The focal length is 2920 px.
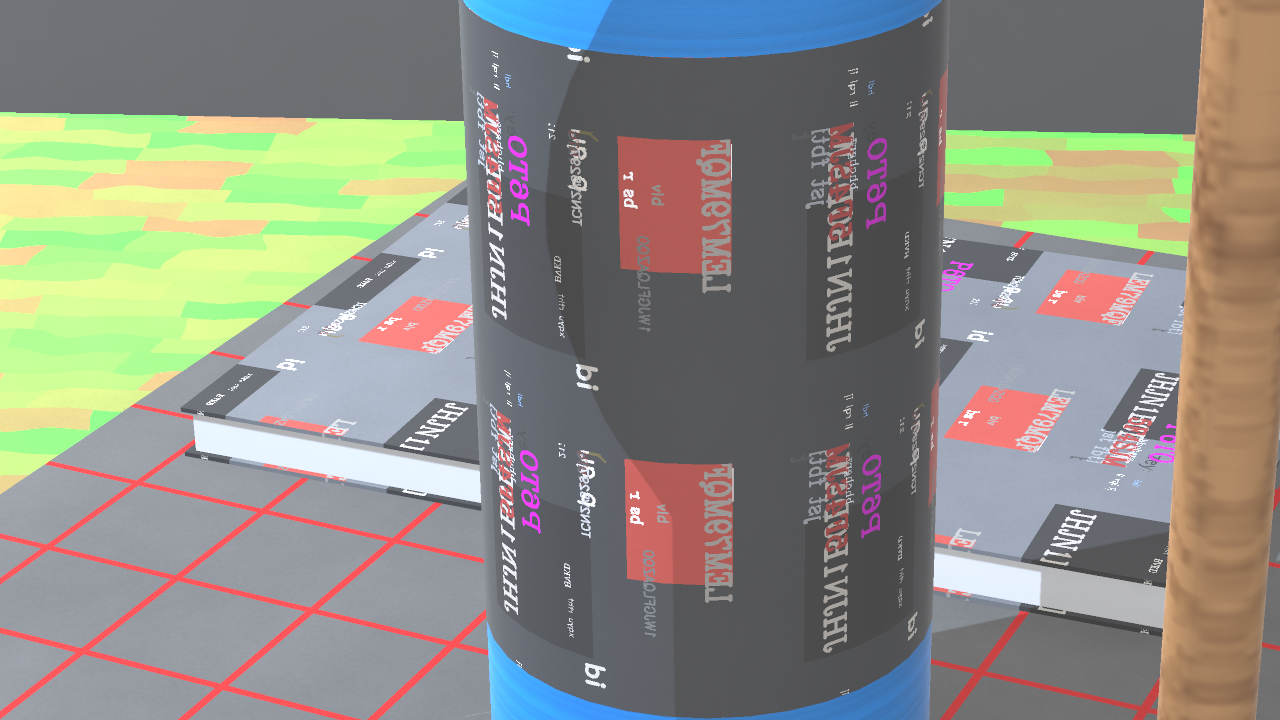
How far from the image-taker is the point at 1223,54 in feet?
1.227

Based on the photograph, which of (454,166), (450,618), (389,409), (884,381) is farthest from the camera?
(454,166)

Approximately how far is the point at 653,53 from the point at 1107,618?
0.198 metres

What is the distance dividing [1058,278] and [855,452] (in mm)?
253

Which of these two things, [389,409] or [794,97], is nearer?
[794,97]

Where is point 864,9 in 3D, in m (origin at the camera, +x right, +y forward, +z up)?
(0.032, 0.423, 0.051)

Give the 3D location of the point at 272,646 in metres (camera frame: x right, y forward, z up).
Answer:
(-0.071, 0.566, -0.056)

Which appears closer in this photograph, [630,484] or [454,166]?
[630,484]

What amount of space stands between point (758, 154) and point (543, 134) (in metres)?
0.033

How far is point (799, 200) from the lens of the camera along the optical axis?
43.0 cm

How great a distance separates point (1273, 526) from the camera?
604 mm

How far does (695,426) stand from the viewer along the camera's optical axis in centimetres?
44.2

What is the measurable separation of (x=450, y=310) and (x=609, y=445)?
0.789 feet

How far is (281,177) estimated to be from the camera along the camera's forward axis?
0.800 meters

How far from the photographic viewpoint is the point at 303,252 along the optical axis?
75.0 centimetres

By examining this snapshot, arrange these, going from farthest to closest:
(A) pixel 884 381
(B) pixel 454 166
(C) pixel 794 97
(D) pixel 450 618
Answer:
(B) pixel 454 166, (D) pixel 450 618, (A) pixel 884 381, (C) pixel 794 97

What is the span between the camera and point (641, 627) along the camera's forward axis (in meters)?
0.459

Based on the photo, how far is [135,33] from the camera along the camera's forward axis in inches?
41.19

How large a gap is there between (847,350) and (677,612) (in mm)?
50

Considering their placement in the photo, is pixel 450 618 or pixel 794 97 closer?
pixel 794 97

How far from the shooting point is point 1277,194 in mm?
380

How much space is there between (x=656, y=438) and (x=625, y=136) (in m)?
0.049

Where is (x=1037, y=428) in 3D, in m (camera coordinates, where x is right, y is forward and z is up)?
(0.084, 0.621, -0.015)
